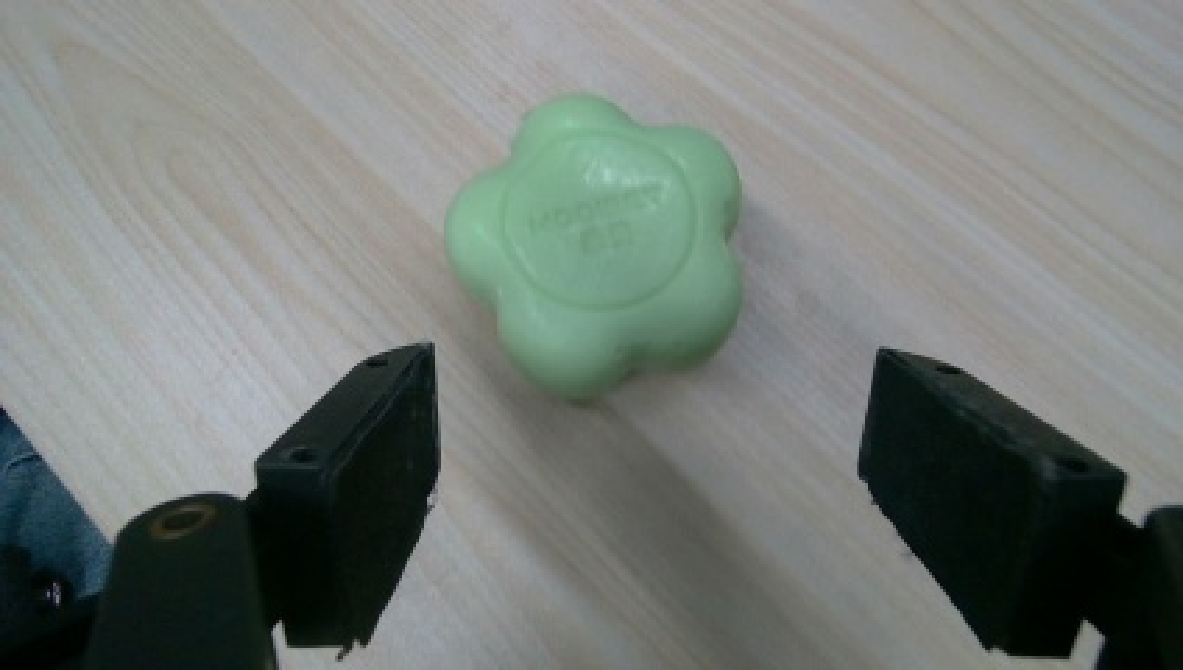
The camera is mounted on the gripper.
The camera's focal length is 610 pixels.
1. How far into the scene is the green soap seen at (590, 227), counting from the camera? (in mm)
121 millimeters.
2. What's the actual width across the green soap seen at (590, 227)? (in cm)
6.2 centimeters.
